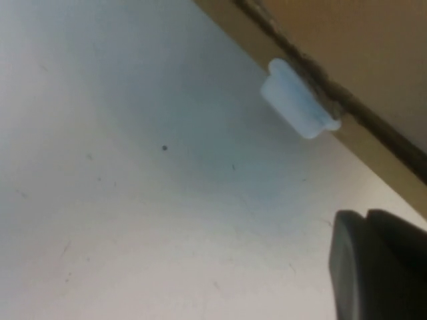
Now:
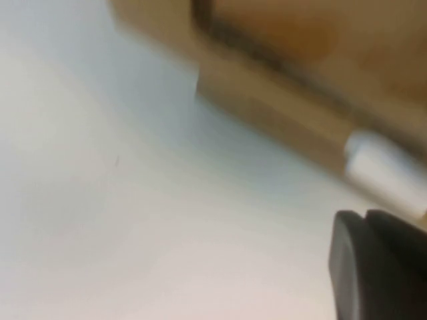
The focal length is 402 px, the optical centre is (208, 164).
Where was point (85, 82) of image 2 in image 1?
out of view
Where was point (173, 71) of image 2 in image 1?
out of view
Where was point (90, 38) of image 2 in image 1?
out of view
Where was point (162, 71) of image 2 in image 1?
out of view
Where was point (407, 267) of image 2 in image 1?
on the gripper
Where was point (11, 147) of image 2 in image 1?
out of view
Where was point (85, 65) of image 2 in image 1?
out of view
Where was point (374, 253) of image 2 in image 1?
on the gripper
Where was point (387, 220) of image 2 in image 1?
on the gripper
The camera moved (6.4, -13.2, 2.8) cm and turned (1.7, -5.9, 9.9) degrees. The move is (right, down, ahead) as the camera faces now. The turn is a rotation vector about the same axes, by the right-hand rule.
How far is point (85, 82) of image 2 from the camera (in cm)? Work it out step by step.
In image 1: out of view, so can't triangulate
Depth by eye ≈ 39.2 cm
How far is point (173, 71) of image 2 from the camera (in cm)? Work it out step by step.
In image 1: out of view, so can't triangulate
Depth by eye ≈ 40.7 cm
